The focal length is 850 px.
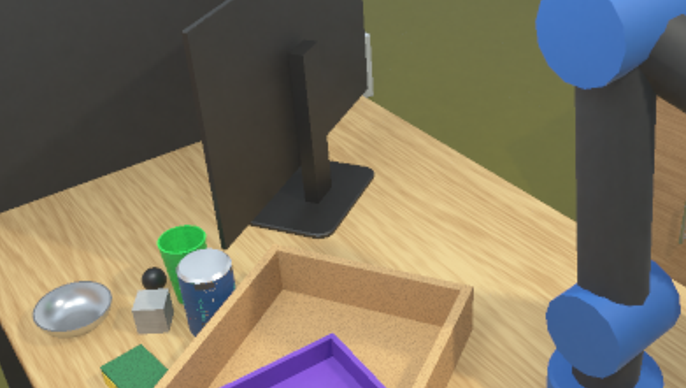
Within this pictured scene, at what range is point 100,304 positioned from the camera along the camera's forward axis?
1.255 m

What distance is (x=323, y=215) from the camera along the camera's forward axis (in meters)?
1.408

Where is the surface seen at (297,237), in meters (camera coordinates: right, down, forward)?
(-0.074, 0.071, 1.377)

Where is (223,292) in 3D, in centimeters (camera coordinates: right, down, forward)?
(-16.0, 13.2, 114.7)

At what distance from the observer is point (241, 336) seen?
1168mm

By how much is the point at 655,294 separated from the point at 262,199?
59.8cm

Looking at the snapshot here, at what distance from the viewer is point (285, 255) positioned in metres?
1.224

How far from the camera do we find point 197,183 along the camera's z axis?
1.539 m

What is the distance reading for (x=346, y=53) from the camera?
59.40 inches

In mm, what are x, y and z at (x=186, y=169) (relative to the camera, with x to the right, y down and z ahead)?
(-289, -45, 1583)

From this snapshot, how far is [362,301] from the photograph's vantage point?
3.966 ft

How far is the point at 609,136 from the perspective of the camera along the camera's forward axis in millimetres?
840

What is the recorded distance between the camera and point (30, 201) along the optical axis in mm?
1524
